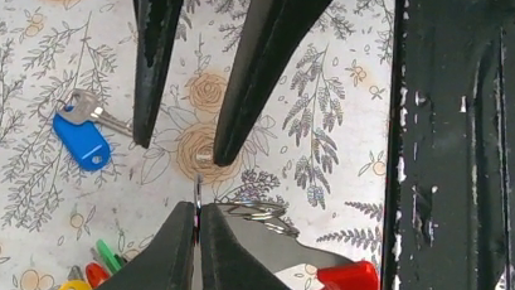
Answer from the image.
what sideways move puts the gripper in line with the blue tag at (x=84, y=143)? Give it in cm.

7.1 centimetres left.

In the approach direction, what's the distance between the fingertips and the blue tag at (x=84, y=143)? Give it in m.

0.116 metres.

